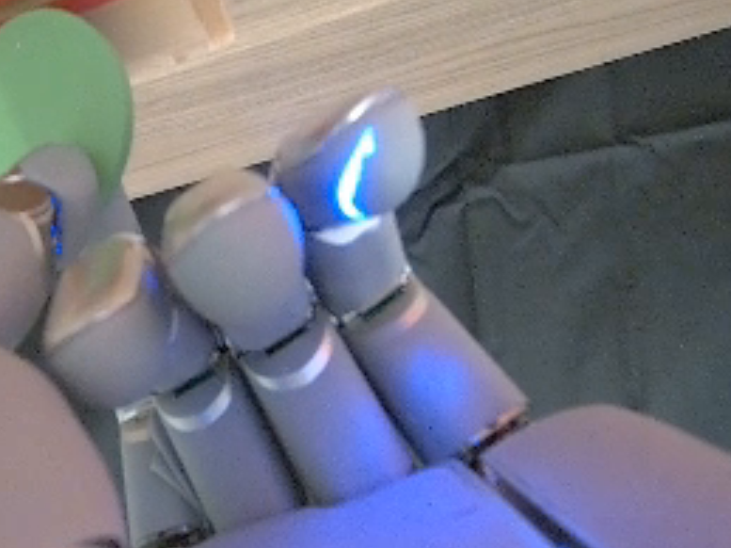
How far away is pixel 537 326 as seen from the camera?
53.7cm

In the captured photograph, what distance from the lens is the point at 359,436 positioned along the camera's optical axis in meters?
0.095

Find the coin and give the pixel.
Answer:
[46, 103]

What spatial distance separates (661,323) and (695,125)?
134 mm

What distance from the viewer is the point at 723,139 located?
0.563m

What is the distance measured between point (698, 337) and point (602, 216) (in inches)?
4.18

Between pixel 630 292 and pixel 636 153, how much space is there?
0.094 m

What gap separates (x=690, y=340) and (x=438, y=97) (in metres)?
0.248

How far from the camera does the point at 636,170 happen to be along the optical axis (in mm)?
555

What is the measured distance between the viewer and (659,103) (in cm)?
56.1

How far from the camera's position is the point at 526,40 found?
46.5cm

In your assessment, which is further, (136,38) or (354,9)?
(354,9)

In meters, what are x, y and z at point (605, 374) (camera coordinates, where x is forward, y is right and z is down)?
(0.539, 0.170, 0.074)

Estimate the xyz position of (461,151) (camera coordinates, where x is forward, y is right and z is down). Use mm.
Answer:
(544, 65, -84)

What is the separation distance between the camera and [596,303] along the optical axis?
1.783 feet

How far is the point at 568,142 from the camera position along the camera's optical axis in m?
0.552

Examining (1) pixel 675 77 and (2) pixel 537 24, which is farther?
(1) pixel 675 77
